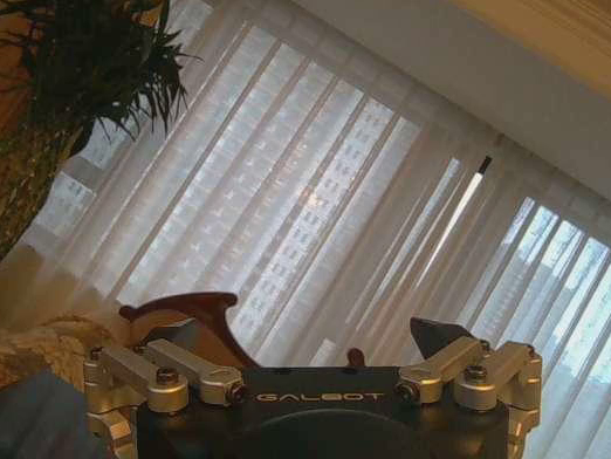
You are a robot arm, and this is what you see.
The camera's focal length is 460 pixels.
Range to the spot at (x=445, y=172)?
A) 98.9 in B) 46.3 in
A) 98.9 in
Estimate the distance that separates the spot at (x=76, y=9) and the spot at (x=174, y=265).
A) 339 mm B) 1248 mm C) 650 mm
B) 1248 mm
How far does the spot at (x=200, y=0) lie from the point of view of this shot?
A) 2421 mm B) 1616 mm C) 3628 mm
A) 2421 mm
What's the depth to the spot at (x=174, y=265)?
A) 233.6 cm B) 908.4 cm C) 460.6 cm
A) 233.6 cm
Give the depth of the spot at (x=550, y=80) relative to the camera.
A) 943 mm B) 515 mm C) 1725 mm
C) 1725 mm
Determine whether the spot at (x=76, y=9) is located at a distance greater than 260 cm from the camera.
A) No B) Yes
A) No
